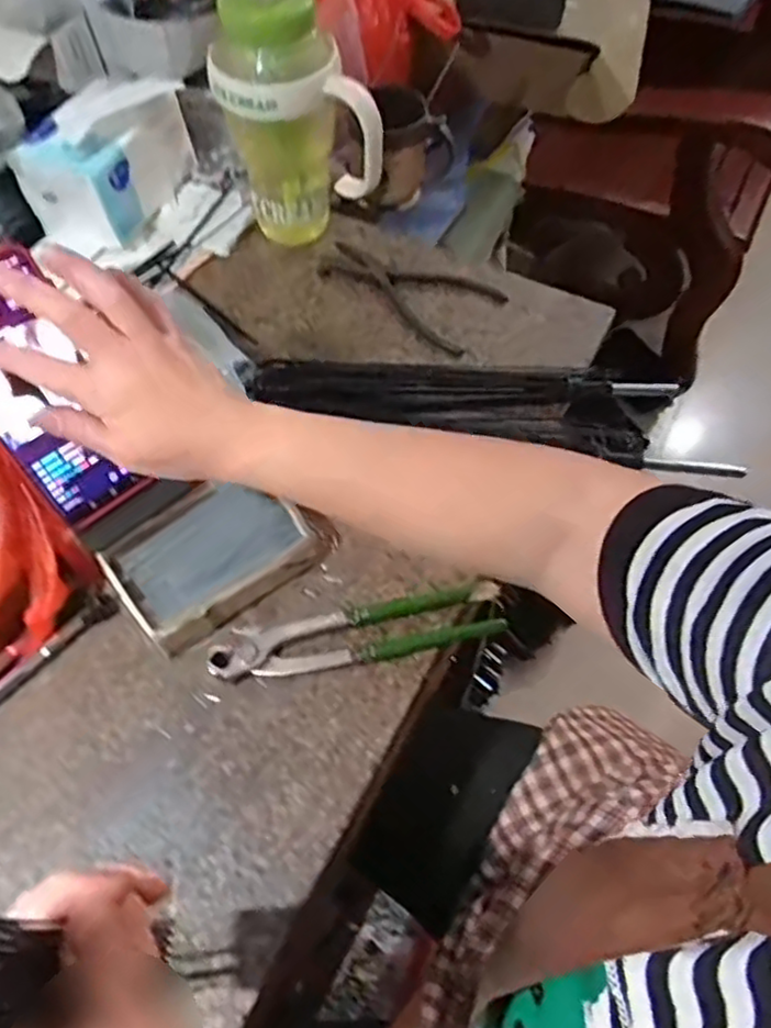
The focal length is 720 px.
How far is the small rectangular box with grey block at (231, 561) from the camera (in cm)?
50.0
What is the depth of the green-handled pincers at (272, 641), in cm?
49.0
